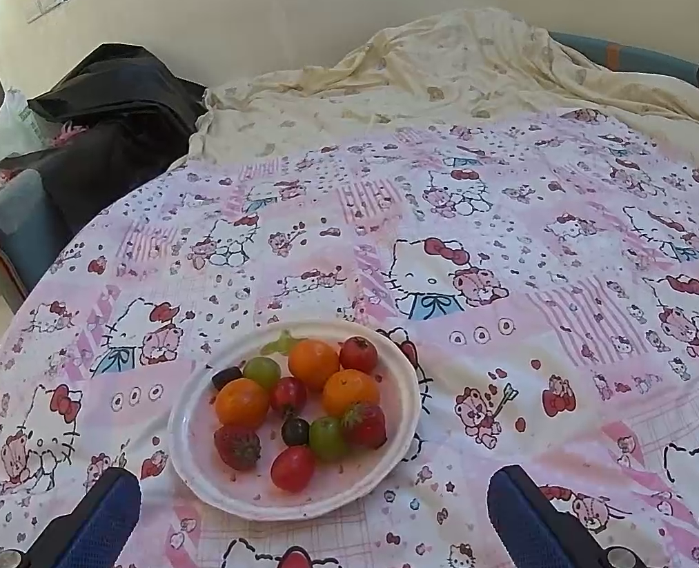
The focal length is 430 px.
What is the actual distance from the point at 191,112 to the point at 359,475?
4.361ft

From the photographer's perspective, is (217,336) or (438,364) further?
(217,336)

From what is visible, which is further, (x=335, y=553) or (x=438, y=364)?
(x=438, y=364)

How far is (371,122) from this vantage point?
0.985 metres

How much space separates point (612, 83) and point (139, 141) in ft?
4.129

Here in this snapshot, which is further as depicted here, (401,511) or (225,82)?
(225,82)

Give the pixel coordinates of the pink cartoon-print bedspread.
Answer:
(538, 333)

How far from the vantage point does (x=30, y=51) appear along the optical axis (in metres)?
1.162

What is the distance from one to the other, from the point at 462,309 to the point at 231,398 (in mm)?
215

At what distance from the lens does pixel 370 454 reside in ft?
0.943

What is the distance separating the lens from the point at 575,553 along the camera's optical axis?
0.210 ft

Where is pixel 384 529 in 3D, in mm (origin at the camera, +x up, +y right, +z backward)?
(-152, 25, -236)

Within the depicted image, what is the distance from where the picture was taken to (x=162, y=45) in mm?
1329

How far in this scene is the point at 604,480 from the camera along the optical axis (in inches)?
8.80

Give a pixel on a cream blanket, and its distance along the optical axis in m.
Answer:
(469, 70), 1.224 m

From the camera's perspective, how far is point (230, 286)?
1.610 feet

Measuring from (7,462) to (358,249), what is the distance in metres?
0.455

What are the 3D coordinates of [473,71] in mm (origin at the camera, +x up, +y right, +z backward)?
(696, 406, -1216)

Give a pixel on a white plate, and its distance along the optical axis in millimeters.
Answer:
(193, 443), 303 millimeters

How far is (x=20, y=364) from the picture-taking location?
377 millimetres
